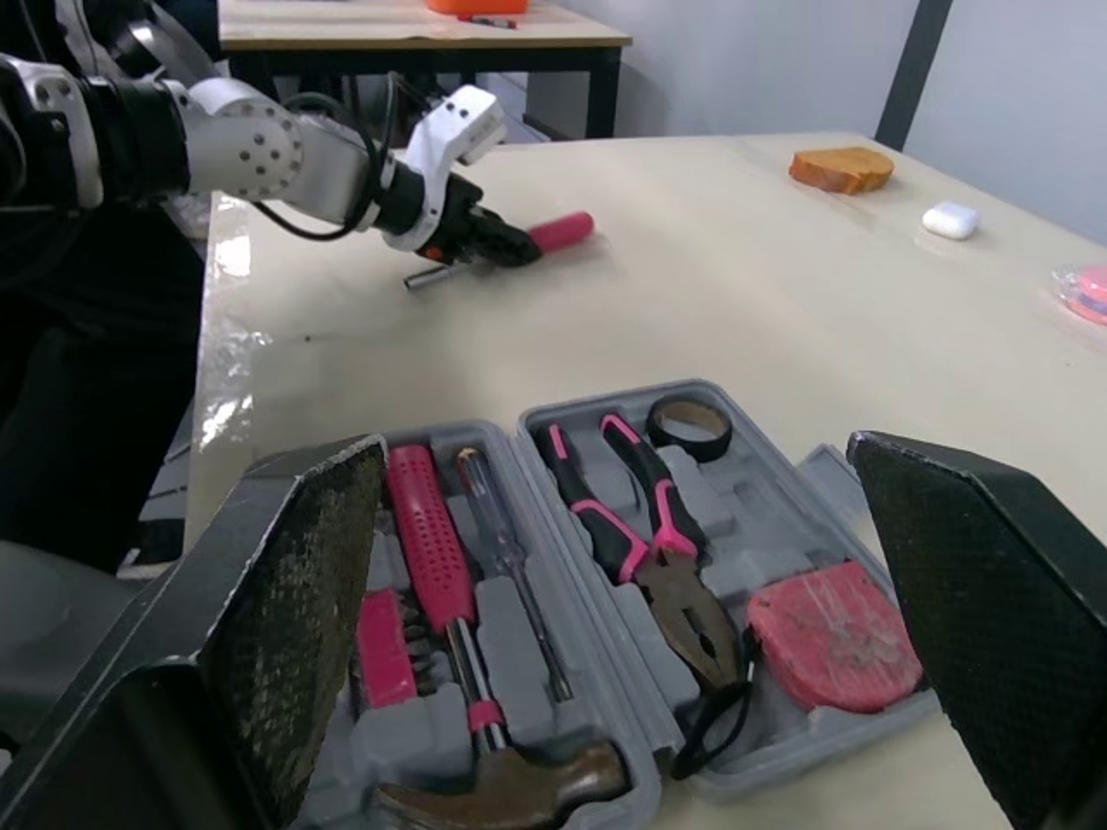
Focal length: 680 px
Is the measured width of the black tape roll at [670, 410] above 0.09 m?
No.

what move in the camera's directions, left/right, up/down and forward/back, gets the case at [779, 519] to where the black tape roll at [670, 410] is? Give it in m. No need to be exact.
0.04 m to the left; 0.05 m up; 0.05 m forward.

